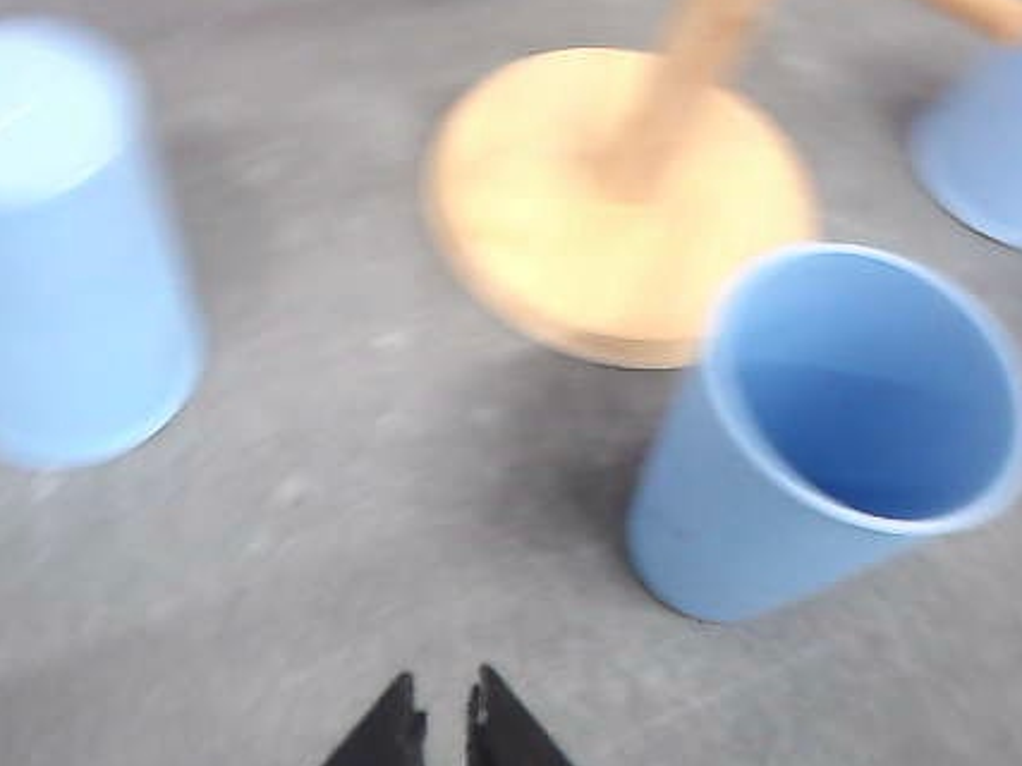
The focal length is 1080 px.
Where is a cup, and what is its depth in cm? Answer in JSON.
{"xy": [853, 422], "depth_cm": 33.1}
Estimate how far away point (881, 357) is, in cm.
31.2
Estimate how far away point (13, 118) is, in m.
0.27
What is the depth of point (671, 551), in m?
0.33
